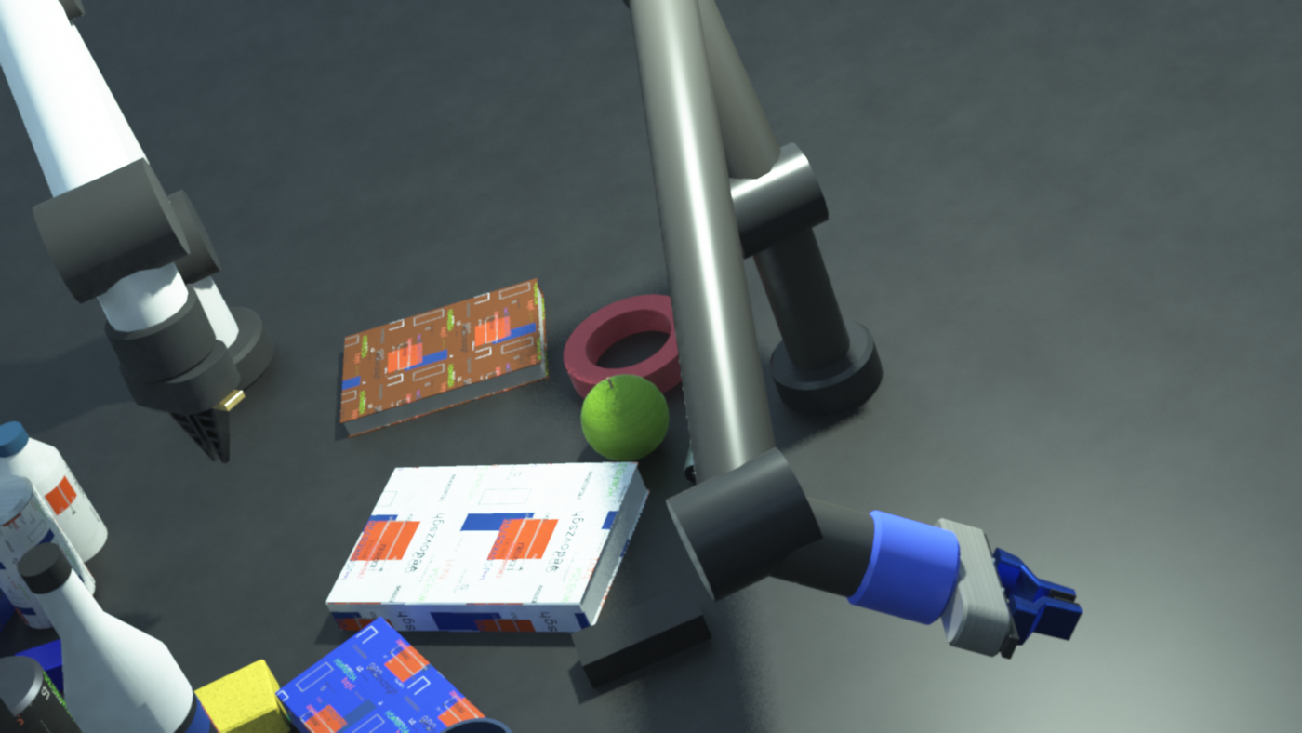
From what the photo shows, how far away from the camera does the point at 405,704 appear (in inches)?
66.81

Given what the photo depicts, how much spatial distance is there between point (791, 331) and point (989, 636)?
1.755 ft

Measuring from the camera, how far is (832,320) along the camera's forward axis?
1.825 m

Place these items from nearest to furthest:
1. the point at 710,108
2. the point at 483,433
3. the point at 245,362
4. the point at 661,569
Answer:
1. the point at 710,108
2. the point at 661,569
3. the point at 483,433
4. the point at 245,362

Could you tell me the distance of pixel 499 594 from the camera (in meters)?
1.764

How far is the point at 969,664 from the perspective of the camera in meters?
1.606

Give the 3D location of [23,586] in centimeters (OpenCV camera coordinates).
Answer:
(-51.1, 17.9, 192.1)

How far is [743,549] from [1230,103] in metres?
0.869

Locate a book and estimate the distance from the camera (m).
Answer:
[491, 548], 1.808 m

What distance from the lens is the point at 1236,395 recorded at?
5.661 feet

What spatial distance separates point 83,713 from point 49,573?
11.0cm

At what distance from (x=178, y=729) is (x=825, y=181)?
0.813 meters

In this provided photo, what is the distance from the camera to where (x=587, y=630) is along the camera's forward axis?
1.714 meters

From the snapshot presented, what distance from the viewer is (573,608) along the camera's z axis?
173.6cm

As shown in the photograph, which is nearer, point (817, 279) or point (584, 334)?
point (817, 279)

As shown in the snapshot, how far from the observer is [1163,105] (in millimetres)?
2029

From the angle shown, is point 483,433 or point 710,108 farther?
point 483,433

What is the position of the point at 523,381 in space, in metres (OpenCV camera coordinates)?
(-0.109, 0.013, 2.008)
